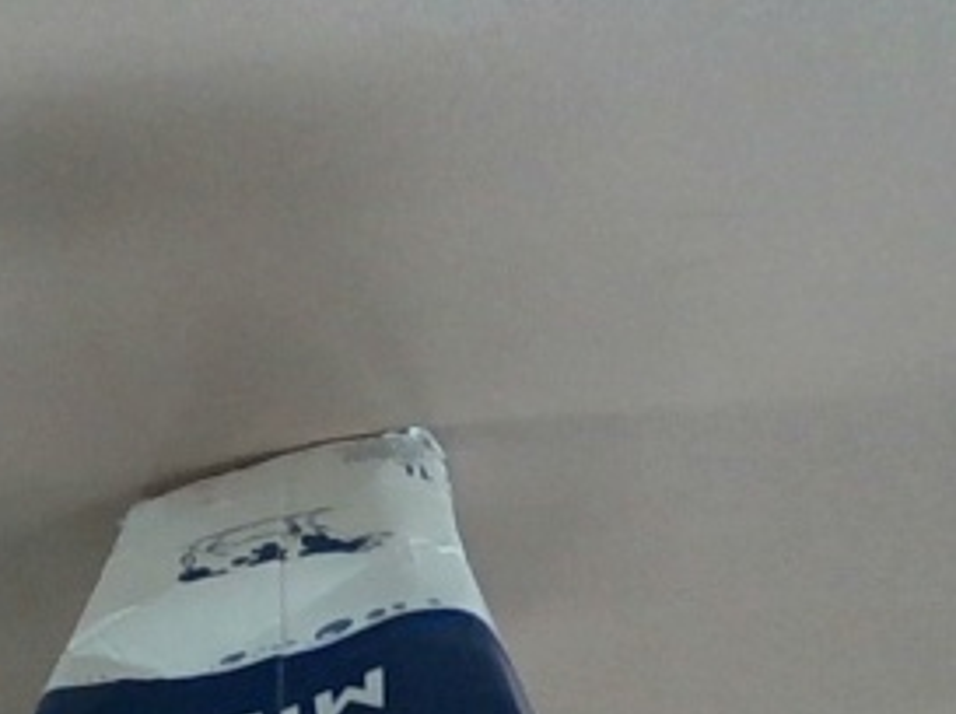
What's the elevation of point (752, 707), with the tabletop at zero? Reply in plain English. Its height is 0.0 cm.
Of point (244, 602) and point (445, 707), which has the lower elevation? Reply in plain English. Point (244, 602) is lower.
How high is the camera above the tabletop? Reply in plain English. The camera is at 29.0 cm.
